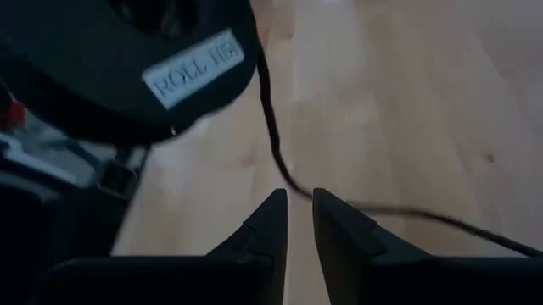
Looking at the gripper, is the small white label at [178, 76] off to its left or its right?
left
